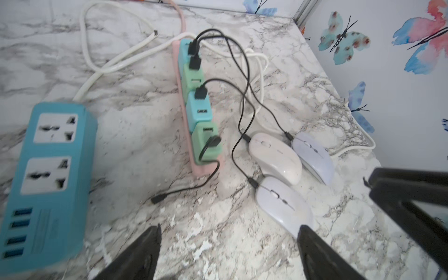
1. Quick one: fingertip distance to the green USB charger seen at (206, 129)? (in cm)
Roughly 11.6 centimetres
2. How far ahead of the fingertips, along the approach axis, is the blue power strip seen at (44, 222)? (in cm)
Roughly 3.8 centimetres
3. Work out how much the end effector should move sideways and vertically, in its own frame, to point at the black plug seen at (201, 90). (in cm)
Left 3.0 centimetres and up 5.4 centimetres
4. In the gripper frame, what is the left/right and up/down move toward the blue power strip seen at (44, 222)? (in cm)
Left 17.2 centimetres and down 4.1 centimetres
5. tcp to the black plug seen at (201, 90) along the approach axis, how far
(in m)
Roughly 0.136 metres
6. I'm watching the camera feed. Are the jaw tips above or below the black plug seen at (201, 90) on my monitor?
Below
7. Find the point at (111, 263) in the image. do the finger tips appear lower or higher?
Higher
